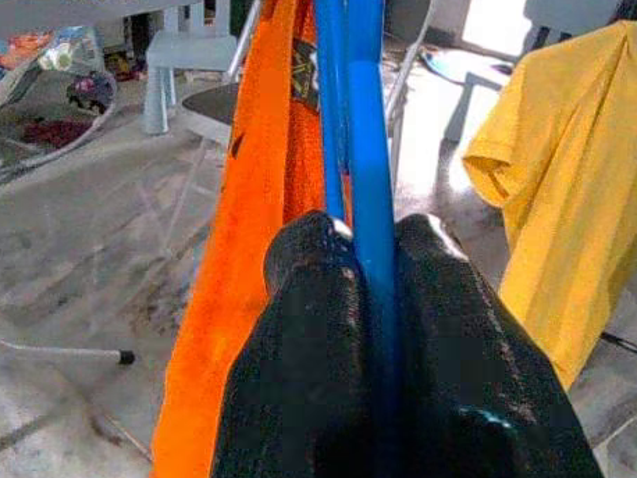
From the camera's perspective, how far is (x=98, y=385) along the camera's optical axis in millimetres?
996

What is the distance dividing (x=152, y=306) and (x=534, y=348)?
1.15 m

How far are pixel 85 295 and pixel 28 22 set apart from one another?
2.311 feet

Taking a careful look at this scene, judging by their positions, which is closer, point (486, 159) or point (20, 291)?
point (486, 159)

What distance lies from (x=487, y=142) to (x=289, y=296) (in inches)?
25.07

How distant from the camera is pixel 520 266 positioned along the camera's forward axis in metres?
0.75

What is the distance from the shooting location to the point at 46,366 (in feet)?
3.34

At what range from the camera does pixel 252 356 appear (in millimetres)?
66

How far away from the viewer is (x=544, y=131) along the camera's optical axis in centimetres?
66.4

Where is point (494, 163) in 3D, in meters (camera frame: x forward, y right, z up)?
(0.694, 0.217, 0.094)

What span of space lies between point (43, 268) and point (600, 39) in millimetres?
1114

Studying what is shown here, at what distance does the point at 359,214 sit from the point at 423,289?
1.5 cm

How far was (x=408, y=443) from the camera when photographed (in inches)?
2.67

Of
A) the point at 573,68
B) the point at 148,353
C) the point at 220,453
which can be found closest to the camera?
the point at 220,453

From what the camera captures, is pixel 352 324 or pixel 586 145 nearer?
pixel 352 324

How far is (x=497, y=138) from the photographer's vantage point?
0.66 m

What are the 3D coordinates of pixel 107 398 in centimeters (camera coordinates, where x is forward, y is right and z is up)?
(97.8, -36.0, -27.1)

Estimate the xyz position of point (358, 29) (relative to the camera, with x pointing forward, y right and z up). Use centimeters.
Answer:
(8.5, 0.6, 3.2)

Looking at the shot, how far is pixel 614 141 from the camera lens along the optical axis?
0.68 meters

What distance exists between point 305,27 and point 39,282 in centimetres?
114.2

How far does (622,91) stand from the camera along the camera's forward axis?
0.66m

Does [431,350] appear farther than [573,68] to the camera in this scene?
No

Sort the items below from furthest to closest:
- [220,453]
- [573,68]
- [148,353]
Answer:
[148,353], [573,68], [220,453]
